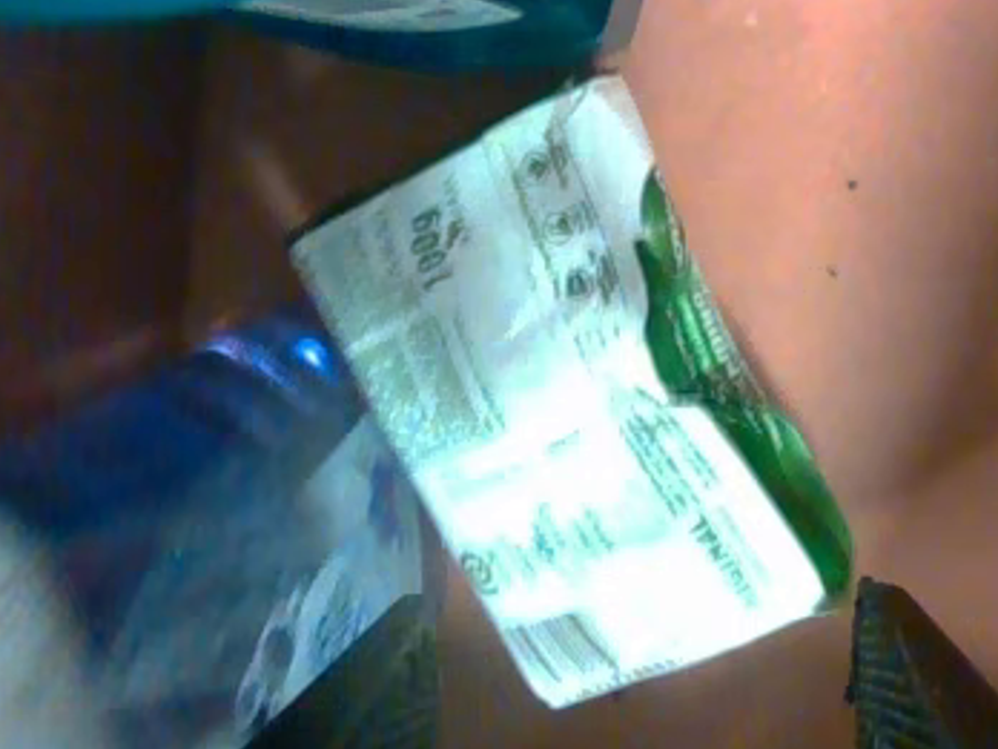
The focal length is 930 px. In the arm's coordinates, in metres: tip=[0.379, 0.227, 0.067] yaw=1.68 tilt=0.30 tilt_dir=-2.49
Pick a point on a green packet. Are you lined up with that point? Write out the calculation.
Green packet: at (597, 440)
Spot straight below the gripper: (653, 507)
Gap right in the picture ≈ -0.008 m
Gap up in the picture ≈ 0.009 m
Picture right, in the arm's axes = (cos(yaw), sin(yaw)) = (cos(1.68), sin(1.68)) = (-0.109, 0.994)
Picture up, in the arm's axes = (-sin(yaw), cos(yaw)) = (-0.994, -0.109)
Move = gap right × picture right + gap up × picture up = -0.008 × (-0.109, 0.994) + 0.009 × (-0.994, -0.109) = (-0.008, -0.009) m
Goal = tip + move = (0.379, 0.227) + (-0.008, -0.009) = (0.371, 0.218) m
Length of the move = √((-0.008)² + (-0.009)²) = 0.012 m
Lined up (within 0.02 m)? 0.012 < 0.02, so yes
